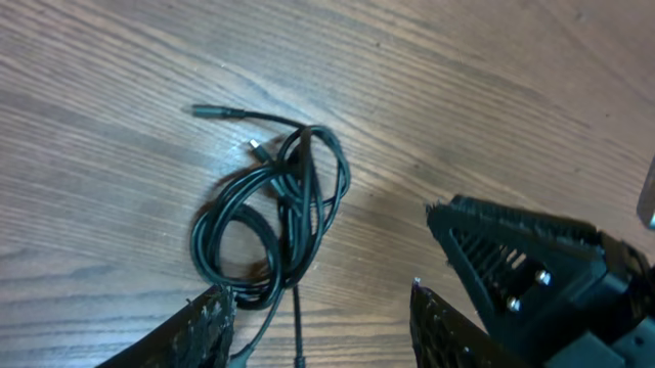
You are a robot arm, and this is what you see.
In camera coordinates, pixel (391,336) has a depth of 313 mm.
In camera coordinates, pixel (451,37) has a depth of 334 mm.
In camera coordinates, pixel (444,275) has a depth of 337 mm.
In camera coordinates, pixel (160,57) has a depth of 233 mm.
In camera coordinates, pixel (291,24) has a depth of 270 mm.
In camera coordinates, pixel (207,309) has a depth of 76 mm.
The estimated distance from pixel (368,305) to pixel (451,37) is 275 mm.
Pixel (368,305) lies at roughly 303 mm from the camera.
